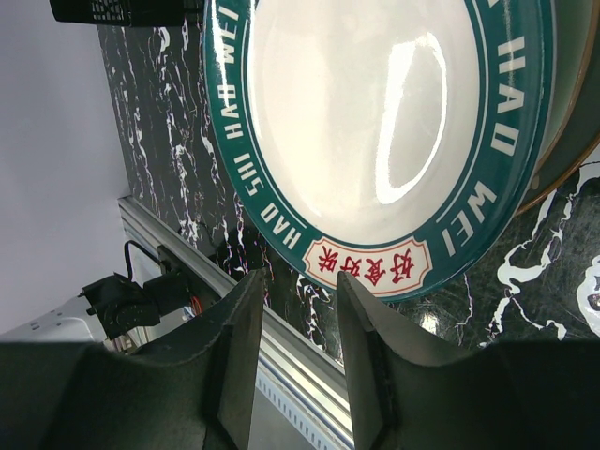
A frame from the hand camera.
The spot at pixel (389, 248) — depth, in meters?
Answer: Depth: 0.178 meters.
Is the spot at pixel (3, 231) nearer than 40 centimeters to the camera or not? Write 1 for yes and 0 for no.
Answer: 0
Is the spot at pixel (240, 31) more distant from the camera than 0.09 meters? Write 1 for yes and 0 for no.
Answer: 1
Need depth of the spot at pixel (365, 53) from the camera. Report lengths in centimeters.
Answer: 17.8 centimeters, roughly.
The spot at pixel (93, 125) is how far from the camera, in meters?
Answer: Depth: 0.698 meters.
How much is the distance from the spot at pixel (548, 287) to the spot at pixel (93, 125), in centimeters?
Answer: I get 76.9 centimeters.
